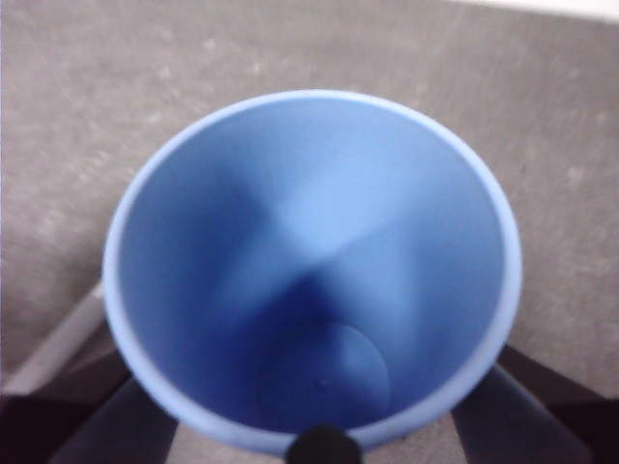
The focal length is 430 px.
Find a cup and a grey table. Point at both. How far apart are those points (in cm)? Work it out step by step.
Cup: at (309, 280), depth ≈ 14.6 cm
Grey table: at (117, 87), depth ≈ 45.9 cm
Gap in the image plane ≈ 26.6 cm
Depth gap = 45.9 - 14.6 = 31.3 cm
Distance = sqrt(gap in the image plane^2 + depth gap^2) = sqrt(26.6^2 + 31.3^2) = 41.1 cm
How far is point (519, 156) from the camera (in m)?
0.362
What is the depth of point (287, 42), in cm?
49.3
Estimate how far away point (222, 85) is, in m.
0.450
